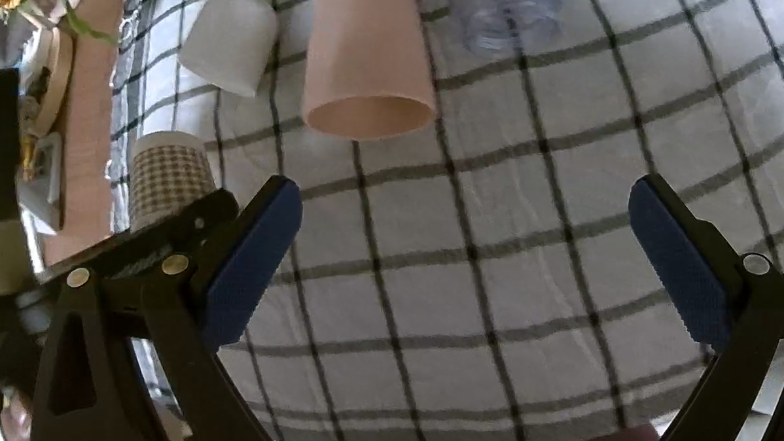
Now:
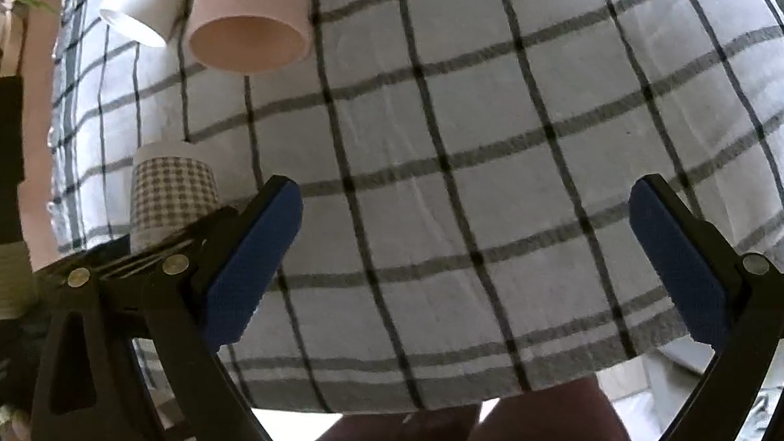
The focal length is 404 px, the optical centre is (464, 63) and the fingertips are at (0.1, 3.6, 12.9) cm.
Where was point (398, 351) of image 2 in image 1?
[511, 402]
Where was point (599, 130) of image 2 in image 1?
[704, 201]
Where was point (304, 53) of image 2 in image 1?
[427, 124]
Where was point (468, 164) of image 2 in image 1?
[590, 234]
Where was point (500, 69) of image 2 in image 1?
[621, 144]
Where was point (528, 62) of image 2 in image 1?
[646, 138]
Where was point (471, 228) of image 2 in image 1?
[590, 292]
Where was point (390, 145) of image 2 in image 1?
[516, 216]
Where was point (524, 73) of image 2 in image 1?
[642, 149]
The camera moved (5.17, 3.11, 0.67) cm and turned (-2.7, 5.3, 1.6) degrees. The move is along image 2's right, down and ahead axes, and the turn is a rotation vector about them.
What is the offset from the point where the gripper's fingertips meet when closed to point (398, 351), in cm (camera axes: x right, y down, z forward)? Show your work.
Match in image 1: (511, 402)
Lens distortion: too large to triangulate
Depth by eye ~ 17.5 cm
Right of the camera ~ -3.6 cm
Down from the camera ~ 15.5 cm
From the fingertips = (right, down, depth) - fingertips = (-3.6, 15.5, 17.5) - (0.1, 3.6, 12.9) = (-3.7, 11.9, 4.6) cm
Between the fingers? no
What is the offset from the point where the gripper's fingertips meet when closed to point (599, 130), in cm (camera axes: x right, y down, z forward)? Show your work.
Match in image 1: (704, 201)
Lens distortion: too large to triangulate
Depth by eye ~ 20.3 cm
Right of the camera ~ 7.1 cm
Down from the camera ~ 3.6 cm
From the fingertips = (right, down, depth) - fingertips = (7.1, 3.6, 20.3) - (0.1, 3.6, 12.9) = (7.0, 0.0, 7.4) cm
Between the fingers? no
